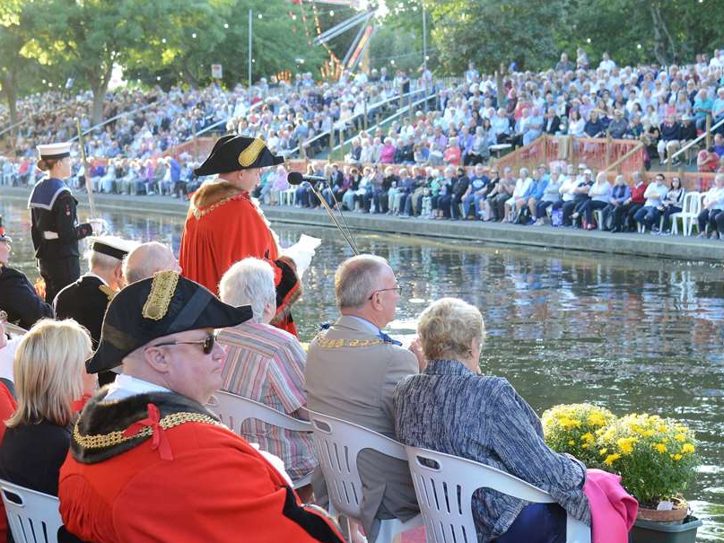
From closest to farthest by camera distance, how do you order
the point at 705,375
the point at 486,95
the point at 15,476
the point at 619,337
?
1. the point at 15,476
2. the point at 705,375
3. the point at 619,337
4. the point at 486,95

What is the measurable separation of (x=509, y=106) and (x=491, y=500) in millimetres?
24122

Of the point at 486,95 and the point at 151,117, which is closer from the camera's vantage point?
the point at 486,95

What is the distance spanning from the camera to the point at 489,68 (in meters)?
38.2

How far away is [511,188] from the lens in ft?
75.9

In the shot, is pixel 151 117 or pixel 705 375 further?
pixel 151 117

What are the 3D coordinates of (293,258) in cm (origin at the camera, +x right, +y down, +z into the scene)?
(-34, -7, 582)

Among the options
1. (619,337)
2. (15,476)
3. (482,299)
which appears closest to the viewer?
(15,476)

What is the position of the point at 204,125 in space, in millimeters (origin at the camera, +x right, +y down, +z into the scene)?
(-5058, -4687, 37422)

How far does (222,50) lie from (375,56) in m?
13.4

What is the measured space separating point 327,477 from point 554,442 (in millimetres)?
1178

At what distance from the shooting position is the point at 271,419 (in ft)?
14.5

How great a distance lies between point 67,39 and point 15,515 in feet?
128

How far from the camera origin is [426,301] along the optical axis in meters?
14.6

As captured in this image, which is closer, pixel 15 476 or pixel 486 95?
pixel 15 476

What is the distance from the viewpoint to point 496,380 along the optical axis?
3660mm

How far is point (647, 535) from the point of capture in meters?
4.84

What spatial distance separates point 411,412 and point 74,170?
110 feet

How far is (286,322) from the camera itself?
5.70 m

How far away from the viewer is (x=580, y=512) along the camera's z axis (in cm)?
369

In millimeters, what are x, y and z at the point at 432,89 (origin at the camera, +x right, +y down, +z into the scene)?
(2073, -5326, 34155)

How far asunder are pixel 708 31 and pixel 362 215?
2157 centimetres

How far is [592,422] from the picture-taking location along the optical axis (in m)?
4.92
